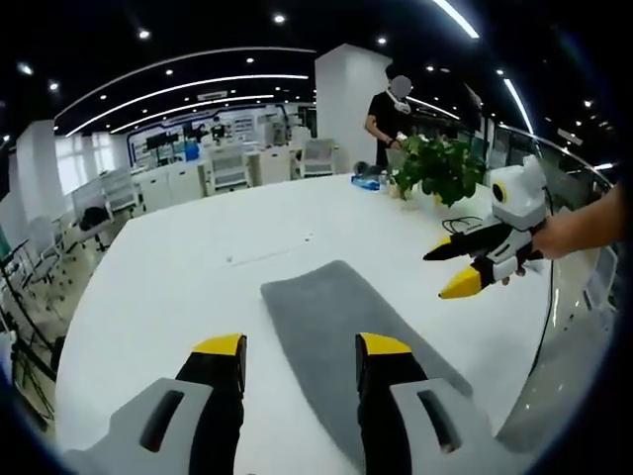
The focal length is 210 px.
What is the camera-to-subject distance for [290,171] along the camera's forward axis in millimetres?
2667

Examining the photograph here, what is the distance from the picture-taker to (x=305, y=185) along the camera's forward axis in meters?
1.001

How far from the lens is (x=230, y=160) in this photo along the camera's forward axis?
2.379 metres

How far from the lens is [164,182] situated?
203.5 cm

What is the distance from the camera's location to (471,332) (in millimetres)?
264

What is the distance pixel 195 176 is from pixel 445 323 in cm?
267.6

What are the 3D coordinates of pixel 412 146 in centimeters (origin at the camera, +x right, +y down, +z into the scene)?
(39.2, -36.2, 67.4)

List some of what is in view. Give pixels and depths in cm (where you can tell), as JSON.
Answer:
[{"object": "potted plant", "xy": [440, 166], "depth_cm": 58.5}, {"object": "blue box", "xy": [366, 182], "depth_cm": 93.4}, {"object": "white table", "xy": [198, 267], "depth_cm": 44.7}, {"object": "person", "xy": [389, 109], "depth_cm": 140.5}, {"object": "black cable", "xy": [460, 226]}, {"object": "grey towel", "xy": [341, 332], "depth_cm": 30.3}]

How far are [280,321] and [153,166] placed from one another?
603.1cm

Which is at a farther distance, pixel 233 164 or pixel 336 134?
pixel 336 134

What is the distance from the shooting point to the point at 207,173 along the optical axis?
7.610 ft

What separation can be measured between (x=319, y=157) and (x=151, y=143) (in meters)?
4.721

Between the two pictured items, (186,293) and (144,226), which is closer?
(186,293)

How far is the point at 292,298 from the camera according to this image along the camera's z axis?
1.197 feet

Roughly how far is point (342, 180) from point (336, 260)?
740mm

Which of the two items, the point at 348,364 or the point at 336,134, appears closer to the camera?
the point at 348,364

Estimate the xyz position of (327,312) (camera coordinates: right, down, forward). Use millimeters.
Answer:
(30, 117, 338)

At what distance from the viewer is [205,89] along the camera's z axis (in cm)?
419.8
